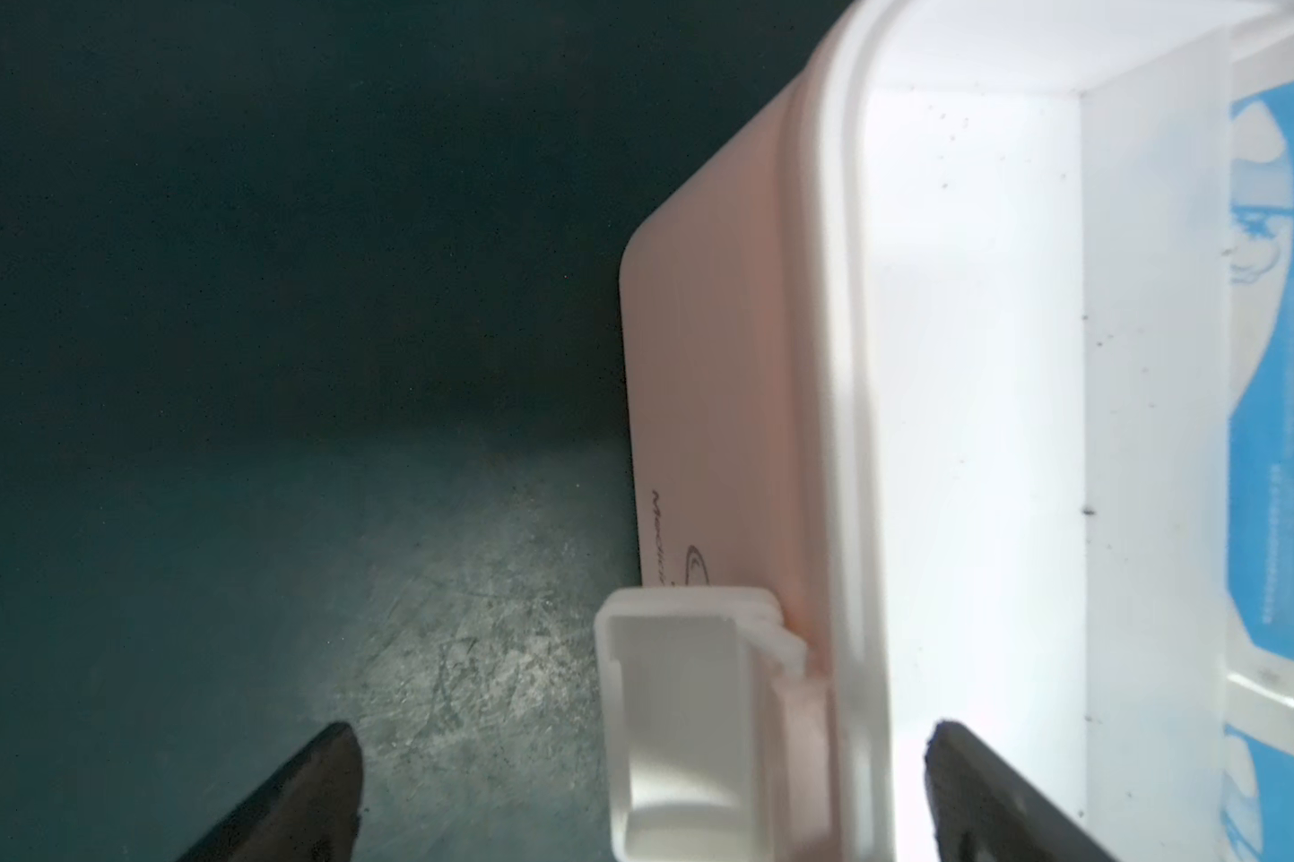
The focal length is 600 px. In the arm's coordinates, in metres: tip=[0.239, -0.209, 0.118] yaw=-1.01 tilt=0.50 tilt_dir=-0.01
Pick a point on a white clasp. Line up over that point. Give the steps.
White clasp: pixel (683, 745)
Going straight down, the gripper lands at: (627, 739)
Gap right in the image ≈ 0.010 m
Gap up in the image ≈ -0.001 m
Image right, in the arm's axes = (cos(yaw), sin(yaw)) = (cos(-1.01), sin(-1.01)) = (0.532, -0.847)
Image up, in the arm's axes = (-sin(yaw), cos(yaw)) = (0.847, 0.532)
Move = gap right × image right + gap up × image up = 0.010 × (0.532, -0.847) + (-0.001) × (0.847, 0.532) = (0.004, -0.009) m
Goal = tip + move = (0.239, -0.209) + (0.004, -0.009) = (0.243, -0.218) m
Distance to move = √(0.004² + (-0.009)²) = 0.010 m
Lined up already (within 0.02 m)? 0.010 < 0.02, so yes
